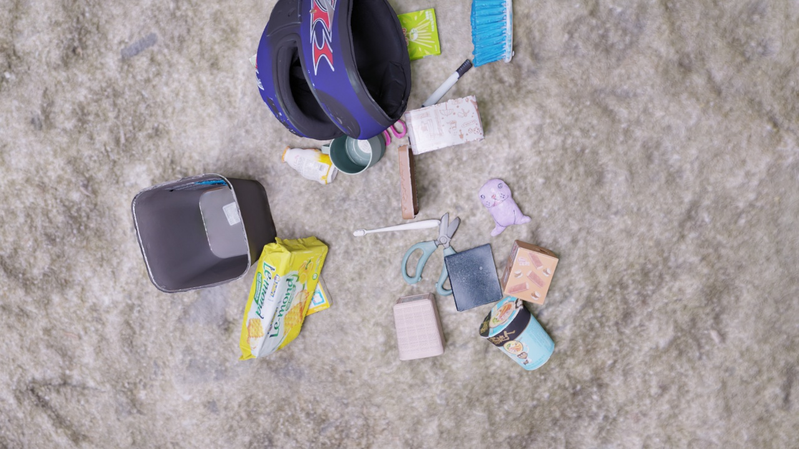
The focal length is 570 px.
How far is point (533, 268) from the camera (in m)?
1.066
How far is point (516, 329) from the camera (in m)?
1.067
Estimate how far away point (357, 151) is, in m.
1.060
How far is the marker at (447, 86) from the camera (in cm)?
111.0
